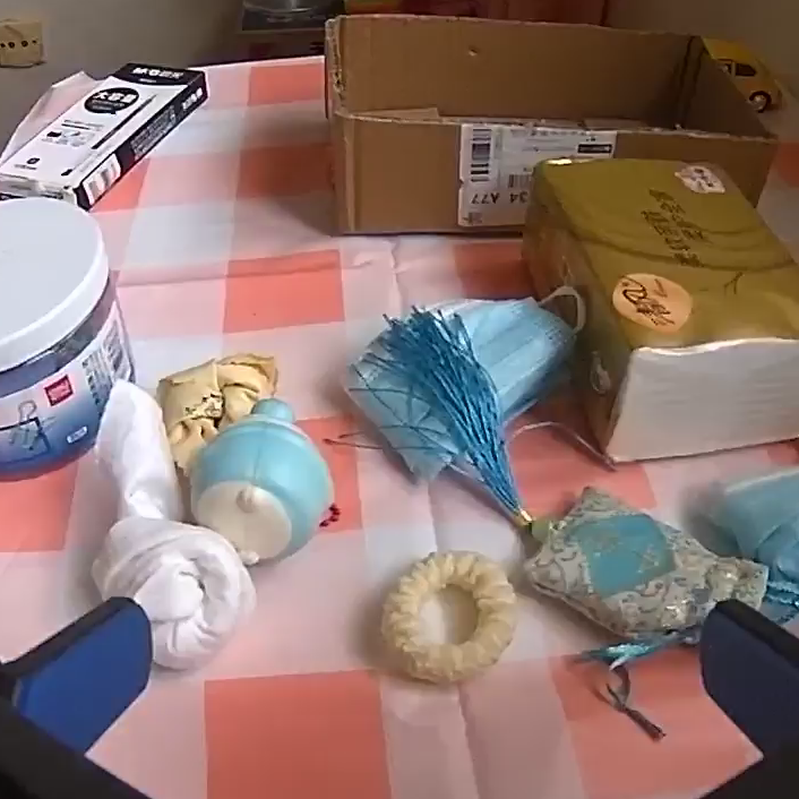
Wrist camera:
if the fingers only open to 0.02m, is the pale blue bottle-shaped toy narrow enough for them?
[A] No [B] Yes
[A] No
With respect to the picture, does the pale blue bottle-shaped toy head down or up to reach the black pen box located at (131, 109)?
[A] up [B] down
[A] up
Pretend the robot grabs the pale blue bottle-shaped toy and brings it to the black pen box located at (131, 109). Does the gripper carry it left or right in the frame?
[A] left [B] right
[A] left
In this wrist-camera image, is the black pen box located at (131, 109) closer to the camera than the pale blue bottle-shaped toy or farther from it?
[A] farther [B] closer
[A] farther
